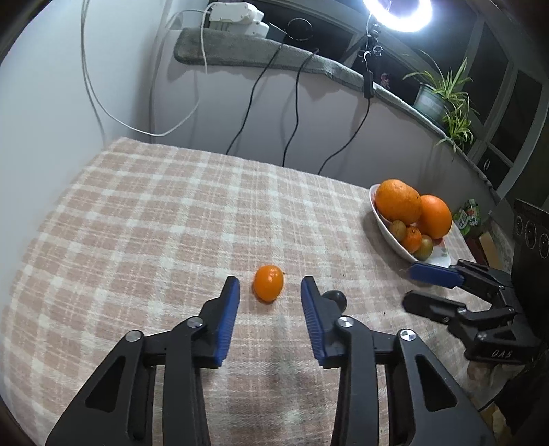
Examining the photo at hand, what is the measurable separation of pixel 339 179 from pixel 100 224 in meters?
0.554

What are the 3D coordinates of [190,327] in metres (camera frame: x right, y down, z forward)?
(-0.031, 0.038, 0.070)

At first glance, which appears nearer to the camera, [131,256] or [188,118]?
[131,256]

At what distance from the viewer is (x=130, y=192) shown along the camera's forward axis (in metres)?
0.191

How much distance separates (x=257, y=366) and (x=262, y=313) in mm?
43

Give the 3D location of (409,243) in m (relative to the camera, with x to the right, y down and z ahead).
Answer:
(0.184, 0.020, 0.236)

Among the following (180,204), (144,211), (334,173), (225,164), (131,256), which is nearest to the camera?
(131,256)

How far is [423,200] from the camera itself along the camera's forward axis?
266mm

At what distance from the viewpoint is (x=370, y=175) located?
0.547 m

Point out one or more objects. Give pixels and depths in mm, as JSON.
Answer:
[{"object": "checked cloth", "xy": [144, 219], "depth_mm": 175}, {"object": "small loose tangerine", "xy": [268, 282], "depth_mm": 154}]

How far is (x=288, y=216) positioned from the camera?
0.779 ft

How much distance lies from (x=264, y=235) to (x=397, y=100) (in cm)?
47.5

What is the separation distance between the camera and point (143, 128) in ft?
1.212

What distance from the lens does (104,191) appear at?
0.178 meters

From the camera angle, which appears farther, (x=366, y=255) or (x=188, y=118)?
(x=188, y=118)

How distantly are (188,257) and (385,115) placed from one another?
1.723 ft

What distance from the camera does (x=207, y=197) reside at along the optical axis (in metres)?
0.221

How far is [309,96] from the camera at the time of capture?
38.5cm
